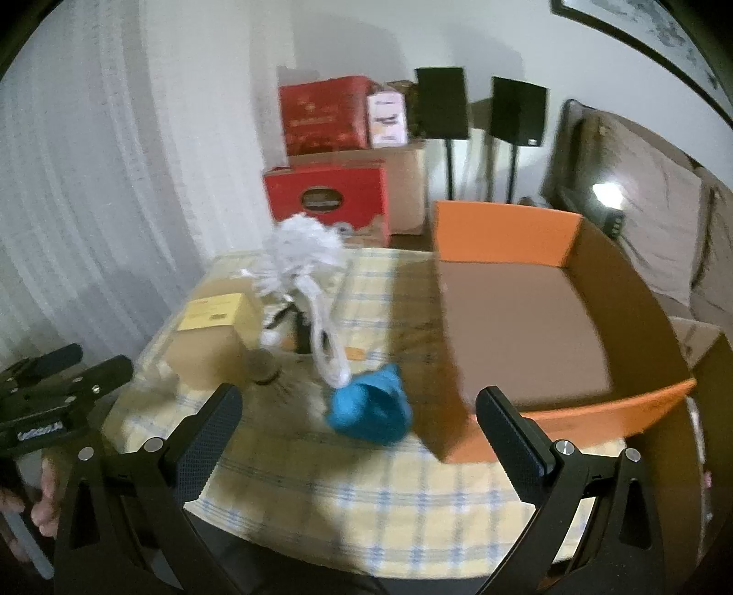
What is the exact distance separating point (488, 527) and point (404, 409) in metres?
0.126

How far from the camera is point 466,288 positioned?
0.353m

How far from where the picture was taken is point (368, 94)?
0.589m

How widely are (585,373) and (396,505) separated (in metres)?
0.242

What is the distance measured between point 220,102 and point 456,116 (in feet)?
1.918

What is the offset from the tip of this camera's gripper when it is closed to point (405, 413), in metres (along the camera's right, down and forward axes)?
(0.034, 0.048, 0.073)

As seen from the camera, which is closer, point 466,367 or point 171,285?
point 466,367

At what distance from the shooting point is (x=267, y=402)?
0.853ft

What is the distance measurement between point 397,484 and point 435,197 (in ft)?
3.359

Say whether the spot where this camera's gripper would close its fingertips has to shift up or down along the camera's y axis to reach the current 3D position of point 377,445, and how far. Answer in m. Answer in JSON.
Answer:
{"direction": "down", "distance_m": 0.085}

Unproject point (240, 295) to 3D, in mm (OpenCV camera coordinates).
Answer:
(-130, -8, 292)

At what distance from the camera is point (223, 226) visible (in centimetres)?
51.1

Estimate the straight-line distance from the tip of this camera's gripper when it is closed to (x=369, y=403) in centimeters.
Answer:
9.9

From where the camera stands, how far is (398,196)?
2.379 feet

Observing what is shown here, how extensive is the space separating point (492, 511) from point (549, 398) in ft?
0.414

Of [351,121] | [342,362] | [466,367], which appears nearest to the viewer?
[342,362]

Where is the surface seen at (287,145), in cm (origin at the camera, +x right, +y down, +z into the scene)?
(-19.6, -42.8, 66.1)

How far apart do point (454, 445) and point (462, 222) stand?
0.286 metres

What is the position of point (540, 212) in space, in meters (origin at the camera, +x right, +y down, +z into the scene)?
(0.252, -0.126, 0.319)

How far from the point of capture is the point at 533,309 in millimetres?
312

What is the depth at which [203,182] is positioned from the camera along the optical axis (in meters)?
0.427

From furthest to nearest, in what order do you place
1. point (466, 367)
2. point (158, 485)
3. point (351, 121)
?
1. point (351, 121)
2. point (466, 367)
3. point (158, 485)

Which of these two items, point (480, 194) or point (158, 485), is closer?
point (158, 485)

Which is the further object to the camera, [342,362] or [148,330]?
[148,330]

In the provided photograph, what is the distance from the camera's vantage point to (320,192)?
0.664 meters

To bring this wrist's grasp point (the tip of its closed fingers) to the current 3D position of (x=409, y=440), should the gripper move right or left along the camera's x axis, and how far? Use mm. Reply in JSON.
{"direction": "right", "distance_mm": 42}

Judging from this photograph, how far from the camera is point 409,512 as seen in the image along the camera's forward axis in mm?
172
